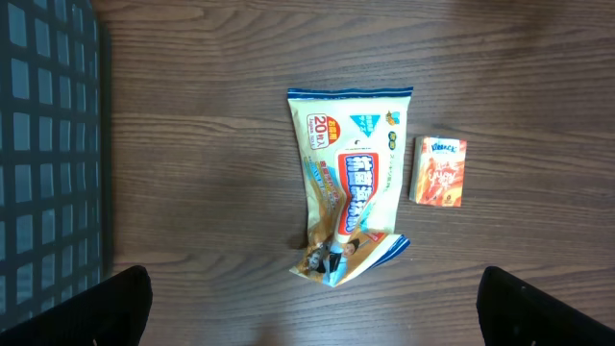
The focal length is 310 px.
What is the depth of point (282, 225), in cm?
36.6
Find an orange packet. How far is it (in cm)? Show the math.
Pixel: (436, 186)
Opposite edges: (435, 204), (441, 138)
Apparent span = sqrt((441 - 435)^2 + (204 - 138)^2) = 66 px
Actual span ≈ 7.2 cm
Distance from the camera = focal length * actual span / apparent span = 310 * 7.2 / 66 = 33.8 cm
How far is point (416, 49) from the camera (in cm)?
36.0
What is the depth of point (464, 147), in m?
0.337
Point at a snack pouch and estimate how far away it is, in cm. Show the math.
Pixel: (349, 120)
Opposite edges: (350, 89), (353, 277)
Apparent span = sqrt((353 - 350)^2 + (277 - 89)^2) = 188 px
Actual span ≈ 19.9 cm
Distance from the camera = focal length * actual span / apparent span = 310 * 19.9 / 188 = 32.8 cm
